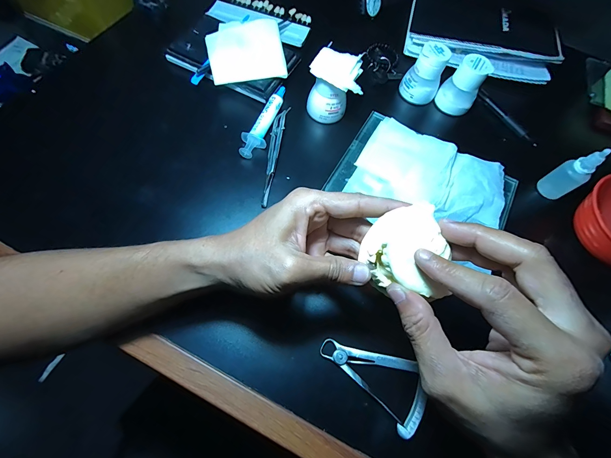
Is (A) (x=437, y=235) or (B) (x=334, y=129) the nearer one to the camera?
(A) (x=437, y=235)

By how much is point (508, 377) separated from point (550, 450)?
47 millimetres

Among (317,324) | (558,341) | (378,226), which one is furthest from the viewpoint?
(317,324)

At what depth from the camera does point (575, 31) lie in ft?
1.495

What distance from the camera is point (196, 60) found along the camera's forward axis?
0.387 meters

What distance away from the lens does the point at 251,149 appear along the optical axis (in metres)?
0.347

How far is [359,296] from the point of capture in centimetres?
29.8

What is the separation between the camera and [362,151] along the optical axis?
0.358 meters

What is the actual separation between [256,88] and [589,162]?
1.273ft

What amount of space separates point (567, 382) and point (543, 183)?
0.318m

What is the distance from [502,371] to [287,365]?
0.569 feet

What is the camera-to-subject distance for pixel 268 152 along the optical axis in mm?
358

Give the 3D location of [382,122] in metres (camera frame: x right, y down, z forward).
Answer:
(0.097, -0.135, 0.376)

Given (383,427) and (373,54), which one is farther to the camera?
(373,54)

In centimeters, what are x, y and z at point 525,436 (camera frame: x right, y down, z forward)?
(11.6, 10.9, 15.6)

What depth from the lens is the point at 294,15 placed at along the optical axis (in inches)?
17.89

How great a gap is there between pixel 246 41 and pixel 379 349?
0.403m

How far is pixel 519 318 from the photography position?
14.6 centimetres

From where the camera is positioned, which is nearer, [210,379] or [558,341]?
[558,341]

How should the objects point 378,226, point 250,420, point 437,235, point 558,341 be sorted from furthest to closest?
point 250,420
point 378,226
point 437,235
point 558,341

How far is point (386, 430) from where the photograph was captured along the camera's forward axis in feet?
0.826

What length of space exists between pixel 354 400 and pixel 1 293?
0.280 metres

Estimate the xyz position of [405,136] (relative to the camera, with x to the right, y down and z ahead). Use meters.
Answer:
(0.123, -0.114, 0.365)
